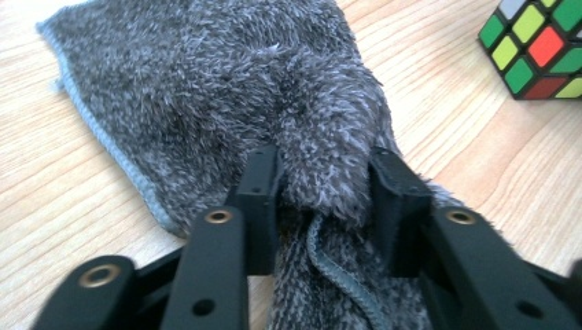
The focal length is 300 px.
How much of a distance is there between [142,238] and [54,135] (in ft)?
0.234

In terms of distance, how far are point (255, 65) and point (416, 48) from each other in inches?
4.43

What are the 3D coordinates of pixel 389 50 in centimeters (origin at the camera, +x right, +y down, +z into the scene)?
(6.0, -7.1, 18.3)

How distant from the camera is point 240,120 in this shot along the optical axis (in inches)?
4.60

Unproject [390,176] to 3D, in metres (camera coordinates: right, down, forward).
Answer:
(0.027, 0.003, 0.081)

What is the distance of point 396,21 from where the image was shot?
0.649ft

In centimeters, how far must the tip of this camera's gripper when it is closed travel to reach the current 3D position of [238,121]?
3.9

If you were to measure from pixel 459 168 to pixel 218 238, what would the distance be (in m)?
0.125

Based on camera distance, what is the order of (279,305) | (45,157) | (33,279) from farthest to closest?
1. (45,157)
2. (33,279)
3. (279,305)

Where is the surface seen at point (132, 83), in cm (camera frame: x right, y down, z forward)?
(-7.2, -3.7, 13.5)

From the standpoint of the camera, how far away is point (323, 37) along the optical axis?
15.7 cm

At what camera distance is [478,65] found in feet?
0.591

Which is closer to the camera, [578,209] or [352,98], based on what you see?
[352,98]

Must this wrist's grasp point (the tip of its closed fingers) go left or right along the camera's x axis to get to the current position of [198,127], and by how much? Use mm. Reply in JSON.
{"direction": "left", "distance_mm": 46}

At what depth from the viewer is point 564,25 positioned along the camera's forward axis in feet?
0.443

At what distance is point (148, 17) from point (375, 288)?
7.01 inches

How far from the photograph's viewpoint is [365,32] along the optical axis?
190 millimetres

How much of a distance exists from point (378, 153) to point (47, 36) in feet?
0.632

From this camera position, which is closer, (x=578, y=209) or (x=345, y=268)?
(x=345, y=268)

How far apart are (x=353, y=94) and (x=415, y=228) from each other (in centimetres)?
4.8

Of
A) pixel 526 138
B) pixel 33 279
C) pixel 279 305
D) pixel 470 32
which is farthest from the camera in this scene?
pixel 470 32

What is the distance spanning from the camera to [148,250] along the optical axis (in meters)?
0.112

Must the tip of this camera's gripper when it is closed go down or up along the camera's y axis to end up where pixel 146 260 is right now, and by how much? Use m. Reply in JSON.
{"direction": "down", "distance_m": 0.028}

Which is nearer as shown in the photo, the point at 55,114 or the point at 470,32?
the point at 55,114

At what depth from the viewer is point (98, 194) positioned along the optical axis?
0.410 ft

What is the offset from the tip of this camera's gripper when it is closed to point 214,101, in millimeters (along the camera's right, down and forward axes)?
(-40, -33, 7)

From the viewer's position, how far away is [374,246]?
90 millimetres
